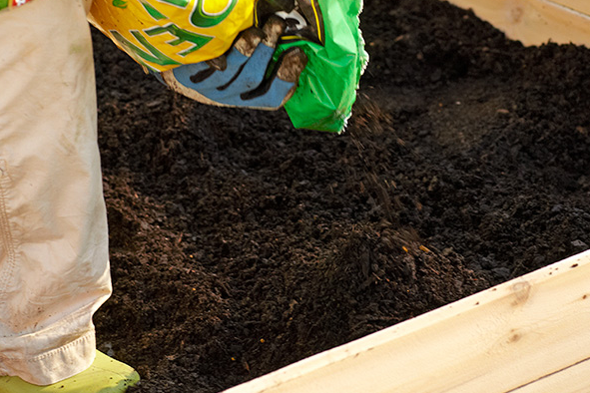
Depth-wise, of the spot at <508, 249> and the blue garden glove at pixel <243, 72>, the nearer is the blue garden glove at pixel <243, 72>.
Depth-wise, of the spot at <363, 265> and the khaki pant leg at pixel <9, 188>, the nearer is the khaki pant leg at pixel <9, 188>.
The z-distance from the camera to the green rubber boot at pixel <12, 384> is 1.82 meters.
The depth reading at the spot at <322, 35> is 1.82 meters.
